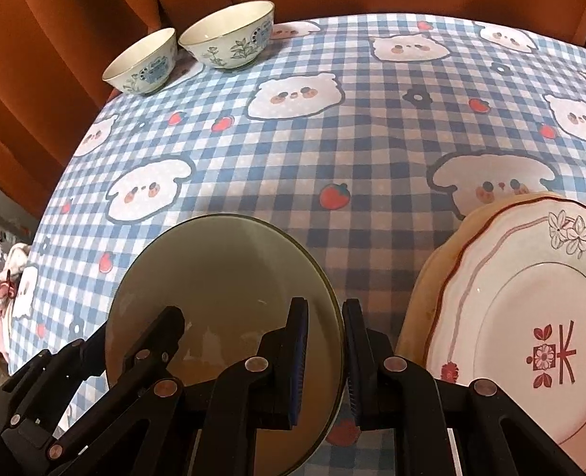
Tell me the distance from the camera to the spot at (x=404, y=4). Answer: 0.307 meters.
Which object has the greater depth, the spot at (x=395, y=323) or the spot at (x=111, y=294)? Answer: The spot at (x=111, y=294) is further away.
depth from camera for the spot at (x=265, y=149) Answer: Roughly 0.249 meters.
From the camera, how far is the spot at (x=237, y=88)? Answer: It's 0.308 meters away.
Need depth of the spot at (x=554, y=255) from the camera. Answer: 0.118 meters or so.
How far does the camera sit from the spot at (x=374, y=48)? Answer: It's about 0.292 meters away.
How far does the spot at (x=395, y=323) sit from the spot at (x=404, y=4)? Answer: Approximately 0.435 meters.
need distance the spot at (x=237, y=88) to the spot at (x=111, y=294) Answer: ~0.258 meters
